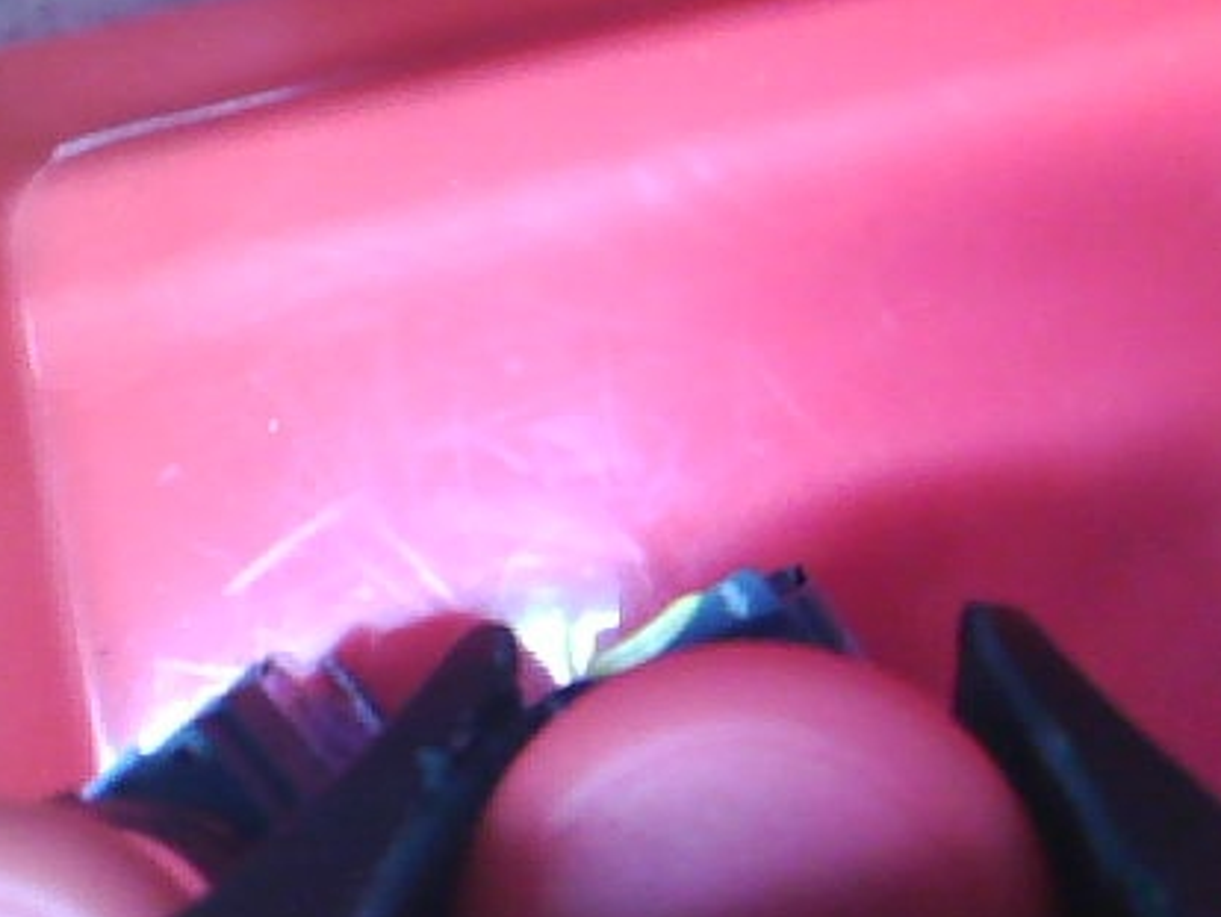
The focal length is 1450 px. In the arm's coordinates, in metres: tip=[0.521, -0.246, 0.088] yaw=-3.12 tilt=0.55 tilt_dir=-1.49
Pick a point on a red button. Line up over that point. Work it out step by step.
Red button: pixel (759, 871)
Spot straight below the gripper: (768, 733)
Offset right in the picture ≈ 0.001 m
Offset up in the picture ≈ -0.004 m
Picture right, in the arm's axes = (cos(yaw), sin(yaw)) = (cos(-3.12), sin(-3.12)) = (-1.000, -0.022)
Picture up, in the arm's axes = (-sin(yaw), cos(yaw)) = (0.022, -1.000)
Move = offset right * picture right + offset up * picture up = 0.001 * (-1.000, -0.022) + (-0.004) * (0.022, -1.000) = (-0.001, 0.004) m
New position = tip + move = (0.521, -0.246) + (-0.001, 0.004) = (0.520, -0.242) m
Distance to move = sqrt((-0.001)^2 + 0.004^2) = 0.004 m
Lined up to begin with (within 0.02 m)? 0.004 < 0.02, so yes
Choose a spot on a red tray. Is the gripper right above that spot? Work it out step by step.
Red tray: pixel (977, 219)
Spot straight below the gripper: (768, 733)
Offset right in the picture ≈ 0.025 m
Offset up in the picture ≈ 0.057 m
Picture right, in the arm's axes = (cos(yaw), sin(yaw)) = (cos(-3.12), sin(-3.12)) = (-1.000, -0.022)
Picture up, in the arm's axes = (-sin(yaw), cos(yaw)) = (0.022, -1.000)
Move = offset right * picture right + offset up * picture up = 0.025 * (-1.000, -0.022) + 0.057 * (0.022, -1.000) = (-0.024, -0.058) m
New position = tip + move = (0.521, -0.246) + (-0.024, -0.058) = (0.497, -0.304) m
Distance to move = sqrt((-0.024)^2 + (-0.058)^2) = 0.063 m
Lined up (within 0.02 m)? 0.063 >= 0.02, so no
